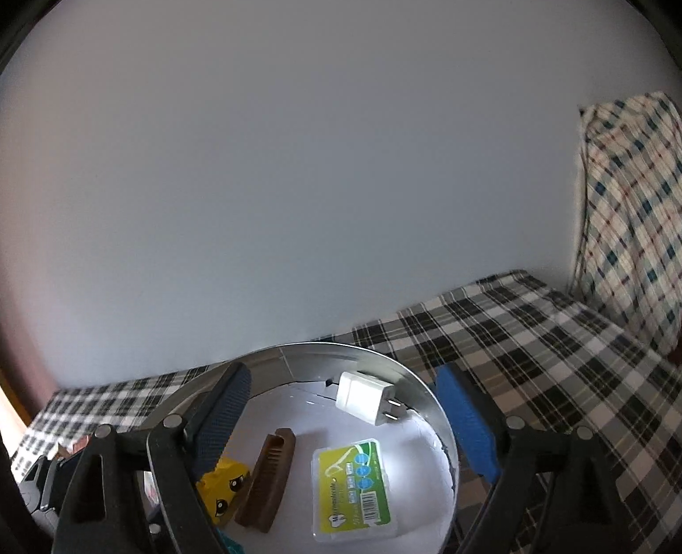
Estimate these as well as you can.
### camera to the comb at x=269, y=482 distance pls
16 cm.

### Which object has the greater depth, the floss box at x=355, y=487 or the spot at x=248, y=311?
The spot at x=248, y=311.

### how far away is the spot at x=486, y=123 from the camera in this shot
31 cm.

